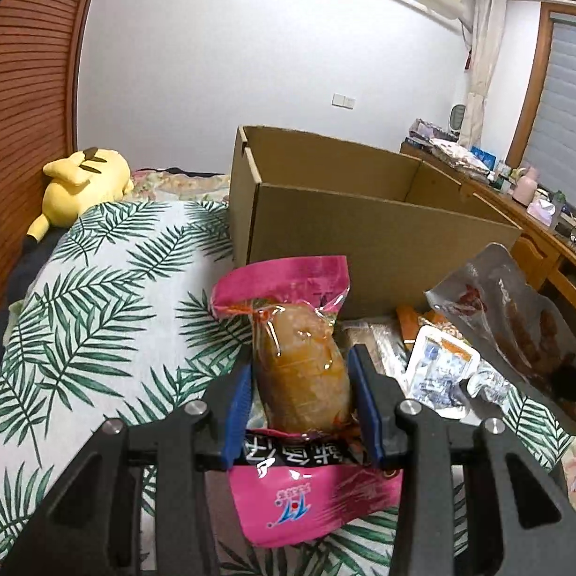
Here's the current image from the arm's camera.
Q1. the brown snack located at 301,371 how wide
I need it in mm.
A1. 33 mm

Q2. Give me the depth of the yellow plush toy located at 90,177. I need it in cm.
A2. 67.8 cm

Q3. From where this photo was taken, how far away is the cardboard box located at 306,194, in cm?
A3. 17.6 cm

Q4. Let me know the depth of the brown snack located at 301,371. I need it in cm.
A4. 9.4 cm

